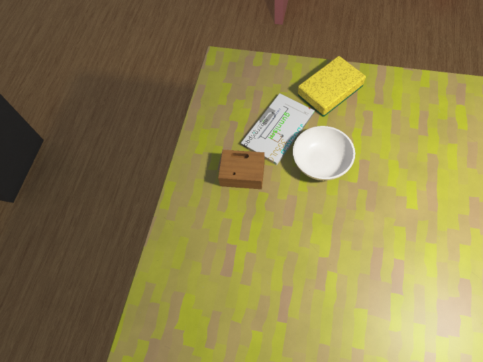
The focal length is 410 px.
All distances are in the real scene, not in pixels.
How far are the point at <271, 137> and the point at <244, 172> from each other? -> around 0.104 metres
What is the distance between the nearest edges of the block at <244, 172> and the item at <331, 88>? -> around 0.149 metres
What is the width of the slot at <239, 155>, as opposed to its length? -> around 0.010 metres
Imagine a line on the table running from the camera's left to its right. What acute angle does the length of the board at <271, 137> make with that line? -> around 56 deg
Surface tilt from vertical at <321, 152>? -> around 90 deg
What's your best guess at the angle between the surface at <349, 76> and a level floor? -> around 0 deg
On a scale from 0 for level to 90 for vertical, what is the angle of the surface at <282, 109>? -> around 0 deg
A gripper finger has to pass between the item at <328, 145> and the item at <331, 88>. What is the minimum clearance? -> around 0.044 metres
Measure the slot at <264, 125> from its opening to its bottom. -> around 0.005 metres
